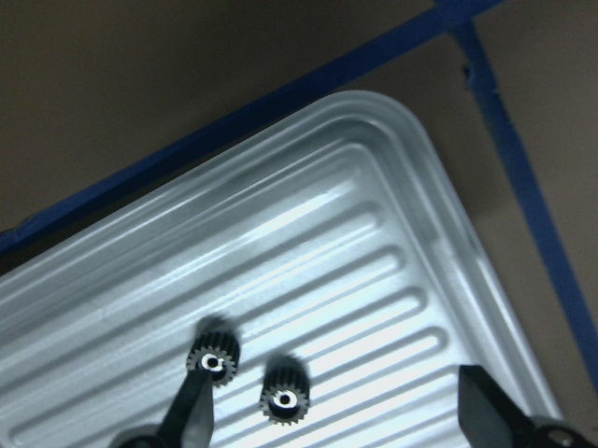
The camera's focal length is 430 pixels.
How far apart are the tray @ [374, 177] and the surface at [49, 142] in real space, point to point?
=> 5.3 inches
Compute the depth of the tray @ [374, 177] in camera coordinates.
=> 6.8 inches
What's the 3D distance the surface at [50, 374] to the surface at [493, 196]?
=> 8.2 inches
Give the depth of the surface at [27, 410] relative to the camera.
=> 7.9 inches
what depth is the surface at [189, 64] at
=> 6.6 inches
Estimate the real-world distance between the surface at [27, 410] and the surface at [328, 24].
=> 8.5 inches
